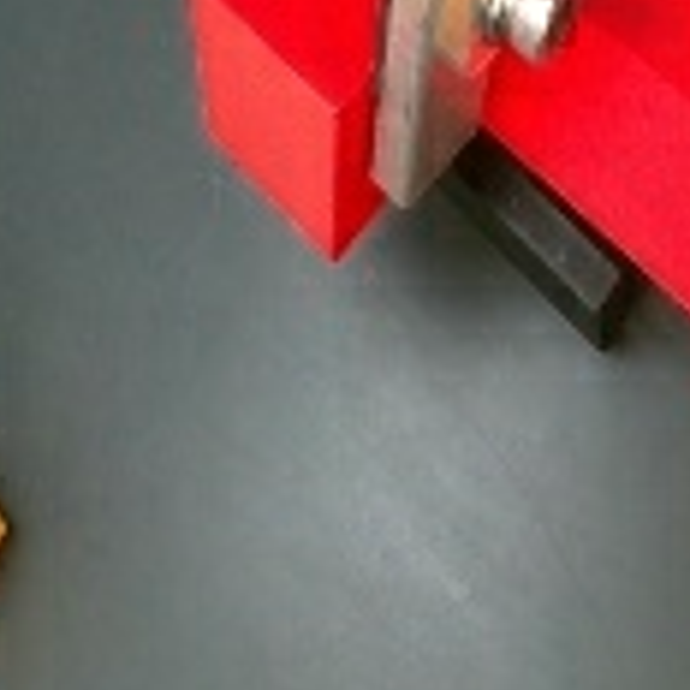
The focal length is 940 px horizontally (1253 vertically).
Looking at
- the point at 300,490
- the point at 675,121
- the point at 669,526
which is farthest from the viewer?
the point at 300,490

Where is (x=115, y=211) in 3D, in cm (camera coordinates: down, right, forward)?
(-2.6, -6.0, 23.8)

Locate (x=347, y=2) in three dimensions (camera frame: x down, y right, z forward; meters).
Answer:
(-0.040, 0.000, 0.142)

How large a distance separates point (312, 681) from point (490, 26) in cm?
12.8

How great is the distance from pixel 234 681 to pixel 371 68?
0.124 meters

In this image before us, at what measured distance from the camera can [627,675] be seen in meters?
0.196

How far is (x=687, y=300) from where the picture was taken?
0.468 feet

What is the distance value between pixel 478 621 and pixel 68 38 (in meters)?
0.155

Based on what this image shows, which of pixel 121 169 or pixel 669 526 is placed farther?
pixel 121 169

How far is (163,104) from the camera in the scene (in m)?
0.237

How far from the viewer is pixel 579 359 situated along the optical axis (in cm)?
20.4

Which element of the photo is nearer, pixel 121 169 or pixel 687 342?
pixel 687 342

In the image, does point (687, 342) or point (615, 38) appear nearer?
point (615, 38)

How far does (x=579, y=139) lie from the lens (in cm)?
14.7

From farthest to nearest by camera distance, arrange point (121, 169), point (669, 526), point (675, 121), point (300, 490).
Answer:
1. point (121, 169)
2. point (300, 490)
3. point (669, 526)
4. point (675, 121)

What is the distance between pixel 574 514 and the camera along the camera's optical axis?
0.202 metres

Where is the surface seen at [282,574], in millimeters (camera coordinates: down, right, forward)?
(39, -15, 217)

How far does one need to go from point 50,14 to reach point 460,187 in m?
0.136

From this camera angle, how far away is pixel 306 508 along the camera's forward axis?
21.7 cm

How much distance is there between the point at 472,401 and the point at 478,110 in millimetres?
72

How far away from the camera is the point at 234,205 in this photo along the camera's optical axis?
0.751 feet

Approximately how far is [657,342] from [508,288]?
32mm

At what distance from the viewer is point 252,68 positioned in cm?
14.3
